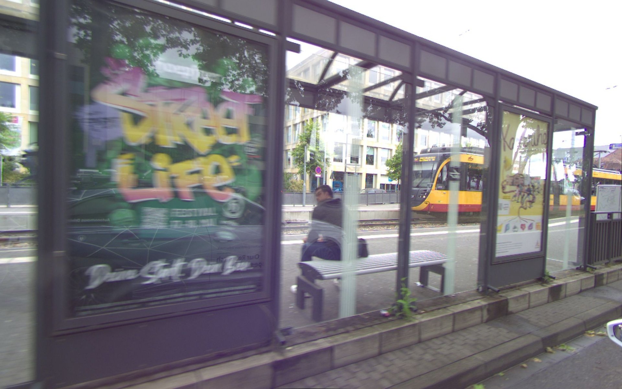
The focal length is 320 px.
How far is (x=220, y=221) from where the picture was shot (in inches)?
86.0

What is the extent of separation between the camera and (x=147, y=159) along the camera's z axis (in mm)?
1968

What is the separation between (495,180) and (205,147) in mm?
3312

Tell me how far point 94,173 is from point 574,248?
6.33 metres

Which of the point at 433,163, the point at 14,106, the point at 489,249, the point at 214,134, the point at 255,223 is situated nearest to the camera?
the point at 14,106

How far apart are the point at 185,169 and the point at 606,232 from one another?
23.5 feet

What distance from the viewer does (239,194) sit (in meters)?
2.22

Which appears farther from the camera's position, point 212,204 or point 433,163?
point 433,163

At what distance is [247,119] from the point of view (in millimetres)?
2232

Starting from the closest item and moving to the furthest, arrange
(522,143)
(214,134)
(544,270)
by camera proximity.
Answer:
1. (214,134)
2. (522,143)
3. (544,270)

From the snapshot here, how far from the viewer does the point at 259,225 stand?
7.58 feet

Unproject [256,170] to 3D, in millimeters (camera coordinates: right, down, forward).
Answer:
(-408, -184, 2290)

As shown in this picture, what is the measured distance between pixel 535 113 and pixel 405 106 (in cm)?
253

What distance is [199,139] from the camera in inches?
83.8

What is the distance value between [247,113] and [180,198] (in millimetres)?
718

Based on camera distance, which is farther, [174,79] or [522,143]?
[522,143]

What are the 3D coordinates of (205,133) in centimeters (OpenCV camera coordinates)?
(-71, -40, 210)

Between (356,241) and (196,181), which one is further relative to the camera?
(356,241)

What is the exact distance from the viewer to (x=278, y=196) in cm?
231

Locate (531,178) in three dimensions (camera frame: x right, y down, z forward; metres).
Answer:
(2.94, -0.23, 4.30)

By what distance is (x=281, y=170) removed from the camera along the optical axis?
90.8 inches

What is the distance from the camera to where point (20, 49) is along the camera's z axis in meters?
1.58

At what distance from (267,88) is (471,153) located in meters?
16.7
